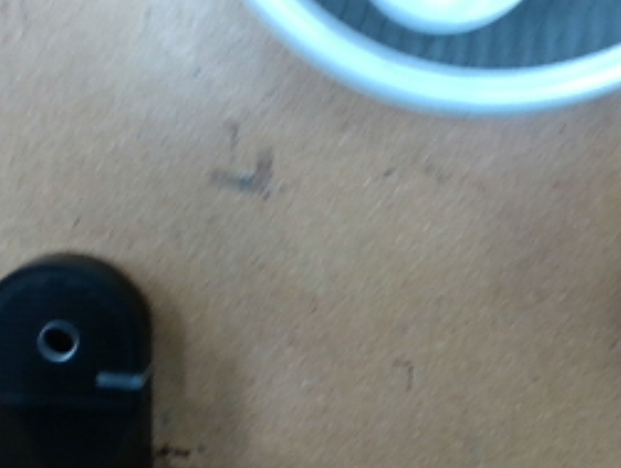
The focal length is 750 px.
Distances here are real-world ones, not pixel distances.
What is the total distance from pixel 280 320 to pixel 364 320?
64 millimetres

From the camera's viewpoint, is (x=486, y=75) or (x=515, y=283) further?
(x=515, y=283)

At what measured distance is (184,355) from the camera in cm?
58.6

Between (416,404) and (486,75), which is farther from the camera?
(416,404)

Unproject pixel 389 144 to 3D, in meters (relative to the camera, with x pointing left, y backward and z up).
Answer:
(-0.056, -0.533, 0.063)

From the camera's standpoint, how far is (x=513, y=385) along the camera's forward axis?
0.571m

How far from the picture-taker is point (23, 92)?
54.5 cm

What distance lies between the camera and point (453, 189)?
538mm

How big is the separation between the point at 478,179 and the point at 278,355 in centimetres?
20.1

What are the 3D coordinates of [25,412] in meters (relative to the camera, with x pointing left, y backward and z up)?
(0.205, -0.560, -0.129)

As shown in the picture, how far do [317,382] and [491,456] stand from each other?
14.9cm

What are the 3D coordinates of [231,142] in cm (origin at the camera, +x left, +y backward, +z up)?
(5.6, -54.2, 6.5)

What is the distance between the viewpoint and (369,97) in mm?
526

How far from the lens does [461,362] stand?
0.570m

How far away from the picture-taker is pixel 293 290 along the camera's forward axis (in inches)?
22.28

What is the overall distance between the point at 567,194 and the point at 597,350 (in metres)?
0.123

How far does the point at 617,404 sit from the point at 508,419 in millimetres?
83

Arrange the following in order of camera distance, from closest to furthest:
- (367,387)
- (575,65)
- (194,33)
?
(575,65) → (194,33) → (367,387)

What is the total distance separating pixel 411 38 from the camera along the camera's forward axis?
34.2cm

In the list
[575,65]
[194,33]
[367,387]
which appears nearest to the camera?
[575,65]

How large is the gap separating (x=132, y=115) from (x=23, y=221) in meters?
0.116

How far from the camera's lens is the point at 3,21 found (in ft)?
1.750
